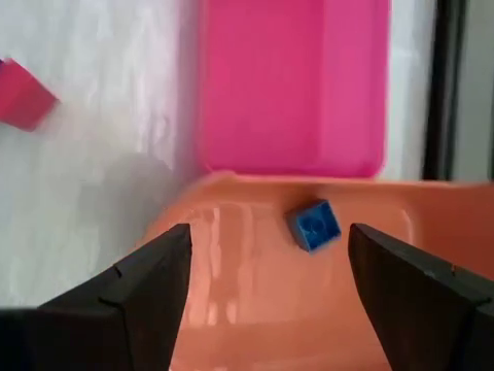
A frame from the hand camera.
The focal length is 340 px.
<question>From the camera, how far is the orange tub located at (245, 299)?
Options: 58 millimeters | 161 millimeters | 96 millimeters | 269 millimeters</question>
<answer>269 millimeters</answer>
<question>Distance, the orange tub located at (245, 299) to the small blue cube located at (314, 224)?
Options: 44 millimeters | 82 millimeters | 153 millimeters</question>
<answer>82 millimeters</answer>
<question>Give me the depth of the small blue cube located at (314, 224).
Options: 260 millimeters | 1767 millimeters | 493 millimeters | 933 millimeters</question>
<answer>260 millimeters</answer>
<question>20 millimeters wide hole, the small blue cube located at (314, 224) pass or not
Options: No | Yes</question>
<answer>No</answer>
